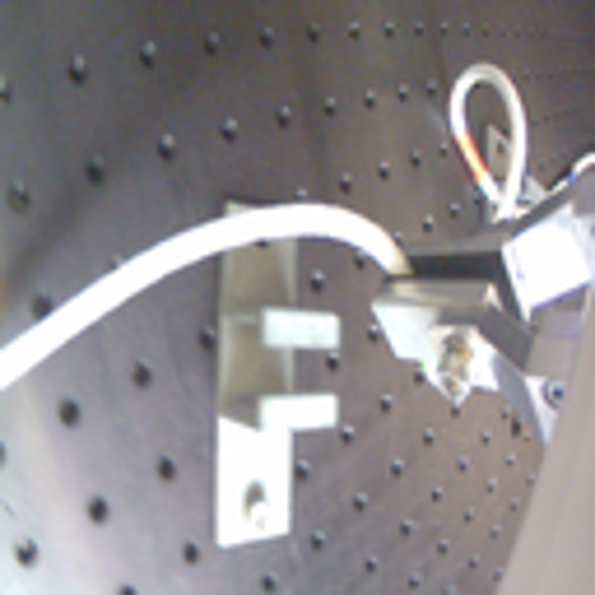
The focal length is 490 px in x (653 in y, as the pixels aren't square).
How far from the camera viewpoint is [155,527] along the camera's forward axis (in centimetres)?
14.3

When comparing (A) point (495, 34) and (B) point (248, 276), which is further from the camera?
(A) point (495, 34)

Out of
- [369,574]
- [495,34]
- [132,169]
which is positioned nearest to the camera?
[132,169]

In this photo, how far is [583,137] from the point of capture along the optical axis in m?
0.374

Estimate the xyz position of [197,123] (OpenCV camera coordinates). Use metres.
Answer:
(-0.032, -0.043, 0.157)

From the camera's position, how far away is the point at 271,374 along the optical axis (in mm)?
170

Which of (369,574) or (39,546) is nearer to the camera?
(39,546)

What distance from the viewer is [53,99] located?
0.420 feet

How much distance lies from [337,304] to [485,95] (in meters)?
0.158

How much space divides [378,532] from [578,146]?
1.035 ft

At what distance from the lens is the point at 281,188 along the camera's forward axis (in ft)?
0.579

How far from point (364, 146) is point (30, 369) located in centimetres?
14.6

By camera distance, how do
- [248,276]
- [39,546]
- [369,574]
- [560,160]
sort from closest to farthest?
[39,546] → [248,276] → [369,574] → [560,160]

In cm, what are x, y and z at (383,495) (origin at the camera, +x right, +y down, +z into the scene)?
(4.0, 6.5, 20.5)

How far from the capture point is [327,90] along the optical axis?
192 mm

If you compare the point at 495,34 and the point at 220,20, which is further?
the point at 495,34

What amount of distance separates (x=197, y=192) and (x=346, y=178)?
6.8 cm

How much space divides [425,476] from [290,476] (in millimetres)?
81

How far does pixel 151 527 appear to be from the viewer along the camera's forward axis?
14.3 cm

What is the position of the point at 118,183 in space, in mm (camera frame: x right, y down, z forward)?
(-53, -26, 140)

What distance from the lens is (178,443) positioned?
0.150 m

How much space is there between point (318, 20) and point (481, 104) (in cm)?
12.6

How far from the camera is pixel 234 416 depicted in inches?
5.97
